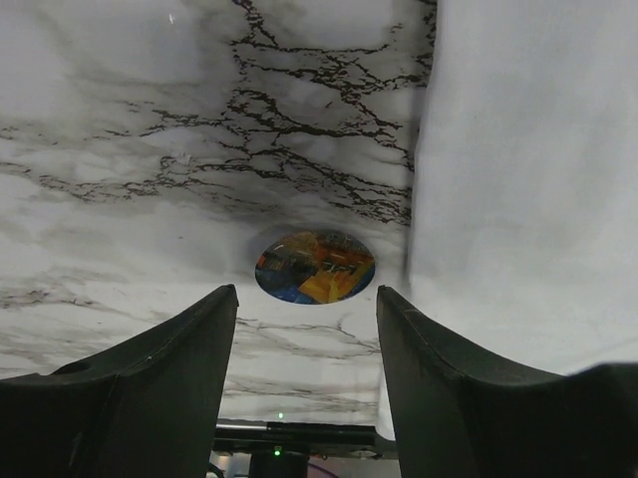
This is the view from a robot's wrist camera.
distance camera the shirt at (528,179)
107 mm.

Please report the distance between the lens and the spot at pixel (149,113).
97 mm.

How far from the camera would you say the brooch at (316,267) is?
140 mm.

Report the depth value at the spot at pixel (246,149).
105 mm.

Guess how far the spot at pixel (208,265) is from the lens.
152 mm.

